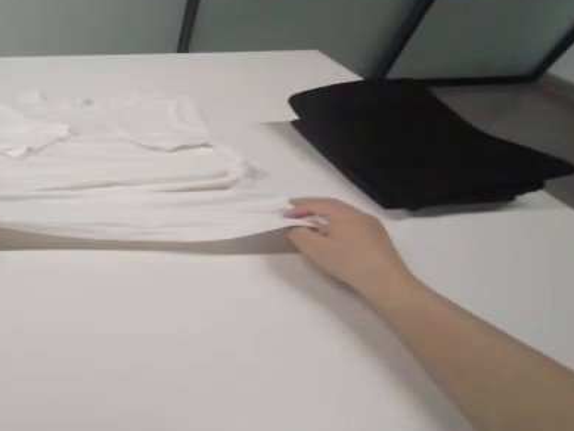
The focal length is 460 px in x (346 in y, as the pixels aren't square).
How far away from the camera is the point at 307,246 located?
492 millimetres

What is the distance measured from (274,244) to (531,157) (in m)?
0.38

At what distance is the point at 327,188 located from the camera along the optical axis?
64.9 cm

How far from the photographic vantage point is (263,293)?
44.1cm

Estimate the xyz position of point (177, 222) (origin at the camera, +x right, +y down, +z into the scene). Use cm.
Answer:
(-10.2, 1.1, 47.9)

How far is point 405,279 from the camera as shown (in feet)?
1.53

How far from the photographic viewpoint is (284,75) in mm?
936

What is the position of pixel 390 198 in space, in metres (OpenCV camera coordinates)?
(0.107, -0.029, 0.658)

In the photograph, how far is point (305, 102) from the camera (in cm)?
75.9

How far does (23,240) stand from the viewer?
0.39m

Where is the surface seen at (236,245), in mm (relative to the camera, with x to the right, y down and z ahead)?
(-44, 39, 471)

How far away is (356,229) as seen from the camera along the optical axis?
1.630ft

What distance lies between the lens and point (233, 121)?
2.431ft
